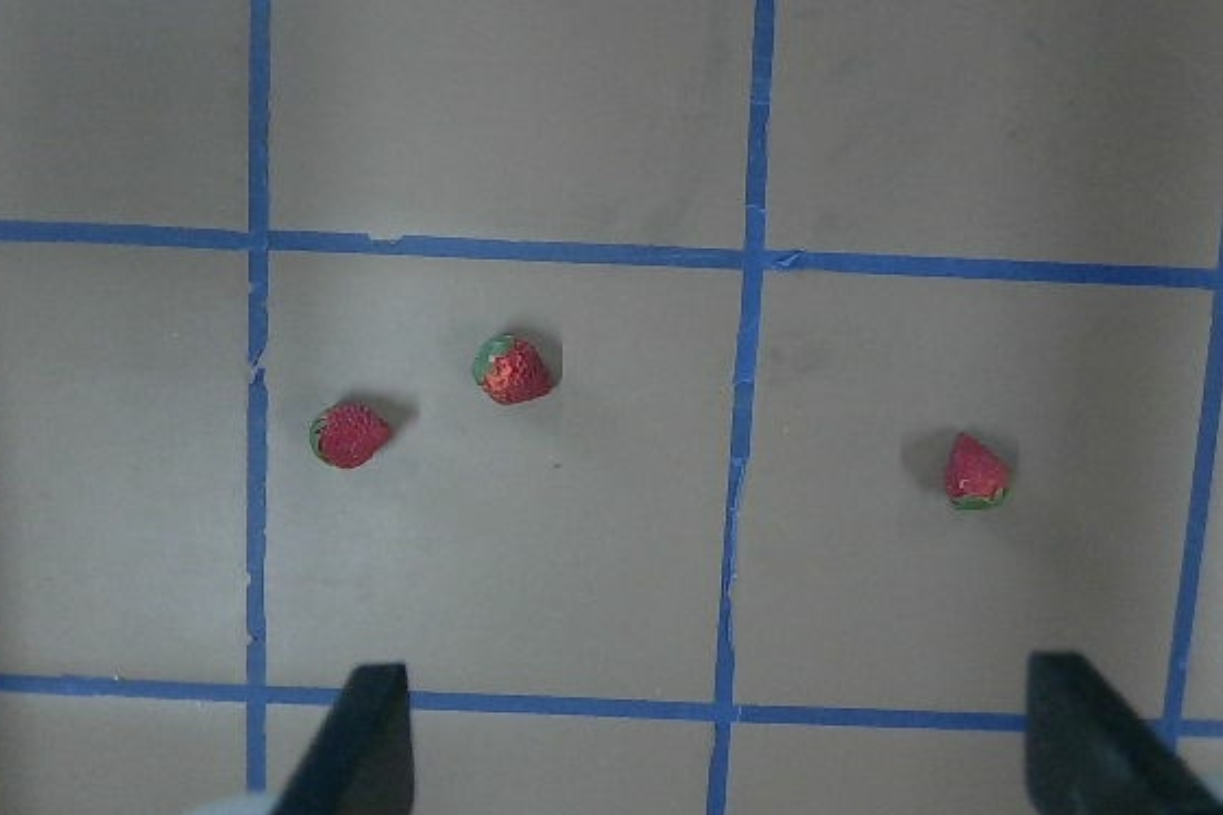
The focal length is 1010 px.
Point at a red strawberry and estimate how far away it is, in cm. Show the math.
Pixel: (977, 478)
Endpoints: (947, 467), (1008, 484)
Apparent size = √((1008 - 947)² + (484 - 467)²) = 63 px
Physical size ≈ 2.9 cm
Depth = focal length × physical size / apparent size = 1010 × 2.9 / 63 = 46.5 cm
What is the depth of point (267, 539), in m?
0.513
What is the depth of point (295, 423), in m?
0.507
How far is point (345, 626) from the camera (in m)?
0.519
